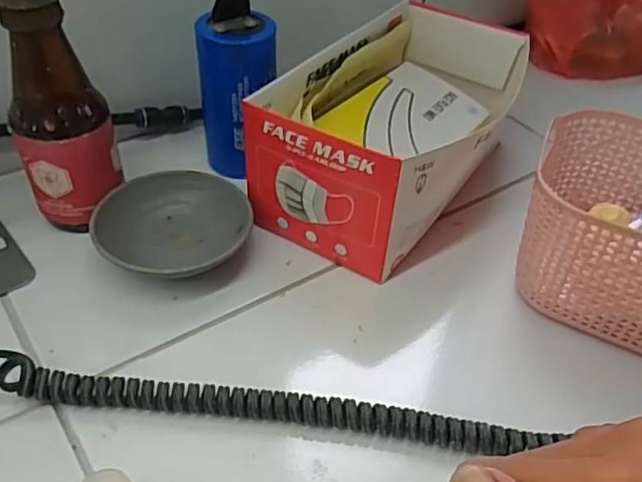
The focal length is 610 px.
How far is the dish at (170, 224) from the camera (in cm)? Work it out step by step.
Opposite edges: (89, 224), (253, 224)
Actual span ≈ 10.0 cm
Span in pixels = 253 - 89 = 164 px
Distance from the camera = focal length · actual span / span in pixels = 610 · 10.0 / 164 = 37.2 cm
